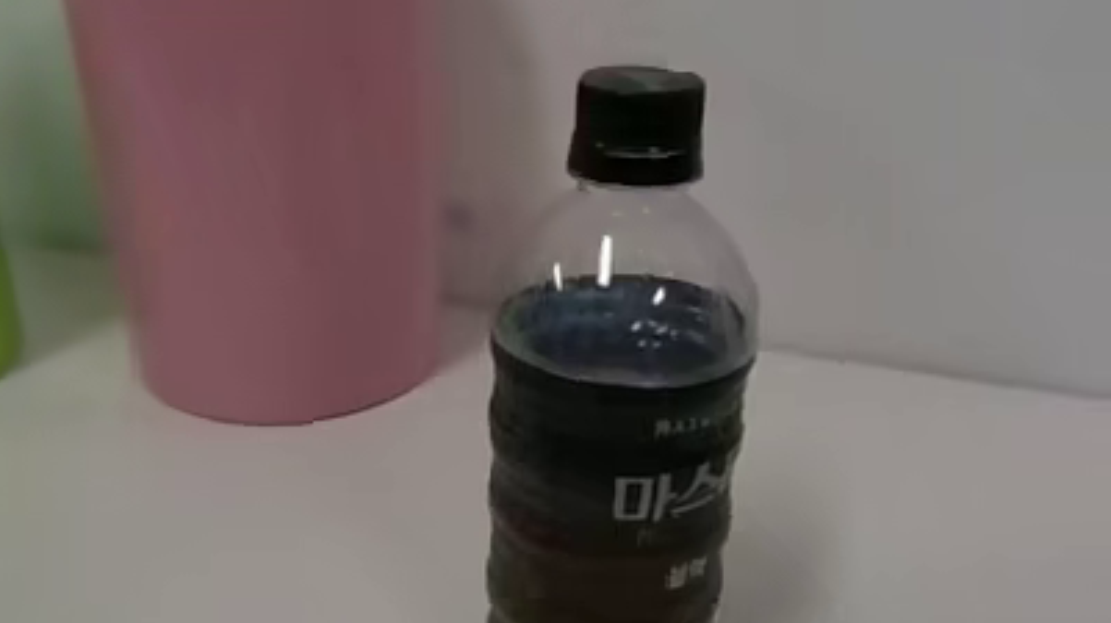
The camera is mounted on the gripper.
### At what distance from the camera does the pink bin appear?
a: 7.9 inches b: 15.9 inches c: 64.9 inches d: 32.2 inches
b: 15.9 inches

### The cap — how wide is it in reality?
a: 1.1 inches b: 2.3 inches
a: 1.1 inches

